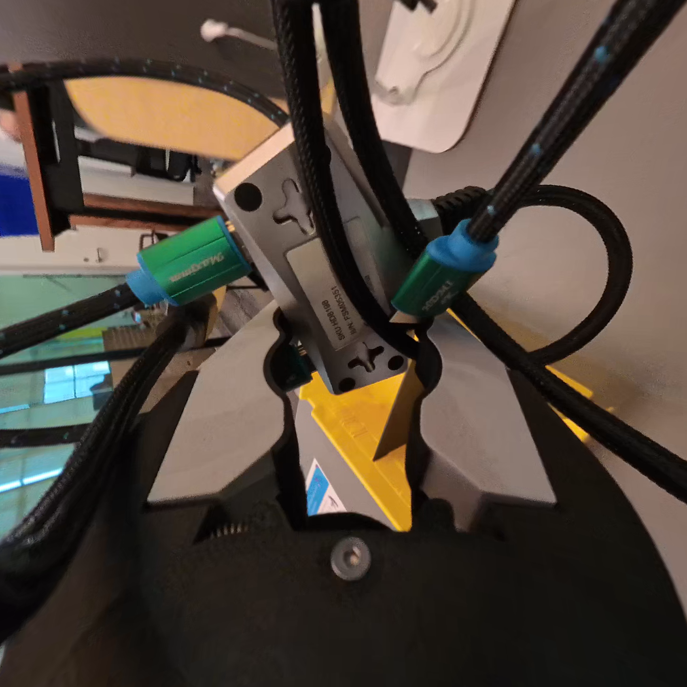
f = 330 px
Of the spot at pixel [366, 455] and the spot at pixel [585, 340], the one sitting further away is the spot at pixel [366, 455].
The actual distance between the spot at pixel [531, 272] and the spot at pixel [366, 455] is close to 28.0 cm.
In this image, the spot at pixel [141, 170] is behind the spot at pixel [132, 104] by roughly 194.2 cm.
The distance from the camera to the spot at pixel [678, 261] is 21.9 cm.
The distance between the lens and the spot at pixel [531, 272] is 29.9 cm.
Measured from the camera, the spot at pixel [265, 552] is 5.1 cm away.
